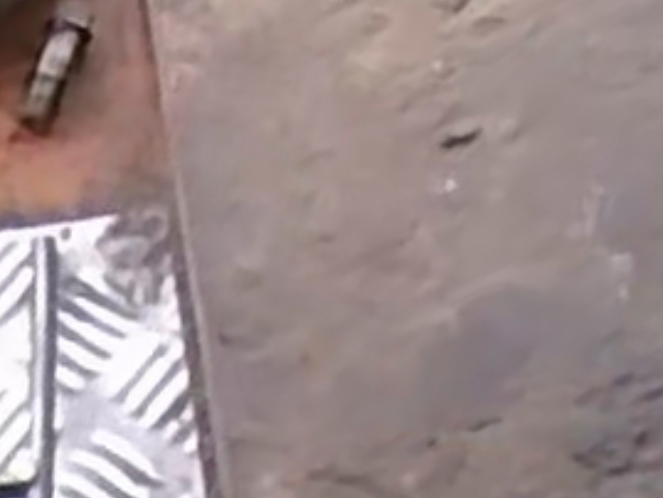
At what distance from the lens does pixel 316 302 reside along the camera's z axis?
1073 millimetres

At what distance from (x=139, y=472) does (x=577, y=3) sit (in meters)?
0.680

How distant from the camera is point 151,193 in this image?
0.641m

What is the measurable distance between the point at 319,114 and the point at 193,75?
8.6cm

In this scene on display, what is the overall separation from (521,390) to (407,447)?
0.242 feet

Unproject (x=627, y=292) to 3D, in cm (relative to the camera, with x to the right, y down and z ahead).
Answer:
(17.7, 2.6, 107.1)

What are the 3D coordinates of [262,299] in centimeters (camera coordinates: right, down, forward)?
(-4.1, 3.0, 107.2)

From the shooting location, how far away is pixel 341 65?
3.822 ft

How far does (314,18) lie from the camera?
1.186 m

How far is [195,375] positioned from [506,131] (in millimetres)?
565

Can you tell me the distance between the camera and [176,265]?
2.040ft

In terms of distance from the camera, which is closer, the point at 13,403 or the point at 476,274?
the point at 13,403

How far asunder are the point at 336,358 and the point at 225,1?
0.271 m

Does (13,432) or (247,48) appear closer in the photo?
(13,432)

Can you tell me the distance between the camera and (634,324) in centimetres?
105.6

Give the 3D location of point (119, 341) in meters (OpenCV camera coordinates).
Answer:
(-0.072, 0.031, 0.610)

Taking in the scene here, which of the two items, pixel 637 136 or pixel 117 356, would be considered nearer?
pixel 117 356

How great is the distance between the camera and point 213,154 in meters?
1.104

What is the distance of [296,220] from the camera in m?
1.093

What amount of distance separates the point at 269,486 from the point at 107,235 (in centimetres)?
42.3

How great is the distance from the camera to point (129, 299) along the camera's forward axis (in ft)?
2.028
